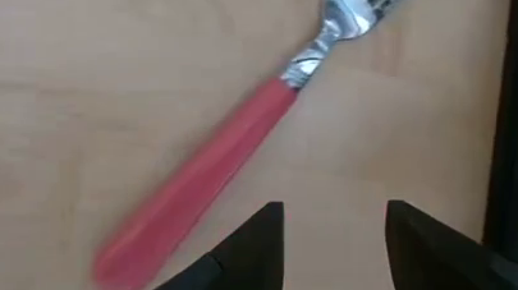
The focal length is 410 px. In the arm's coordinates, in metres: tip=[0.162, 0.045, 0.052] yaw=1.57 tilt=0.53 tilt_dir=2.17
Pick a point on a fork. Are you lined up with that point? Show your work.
Fork: at (265, 118)
Going straight down, the gripper lands at: (251, 181)
Offset right in the image ≈ 0.004 m
Offset up in the image ≈ 0.025 m
Image right, in the arm's axes = (cos(yaw), sin(yaw)) = (cos(1.57), sin(1.57)) = (0.001, 1.000)
Image up, in the arm's axes = (-sin(yaw), cos(yaw)) = (-1.000, 0.001)
Move = offset right * image right + offset up * image up = 0.004 * (0.001, 1.000) + 0.025 * (-1.000, 0.001) = (-0.025, 0.004) m
New position = tip + move = (0.162, 0.045) + (-0.025, 0.004) = (0.137, 0.049) m
Distance to move = sqrt((-0.025)^2 + 0.004^2) = 0.025 m
Lined up (within 0.02 m)? 0.025 >= 0.02, so no
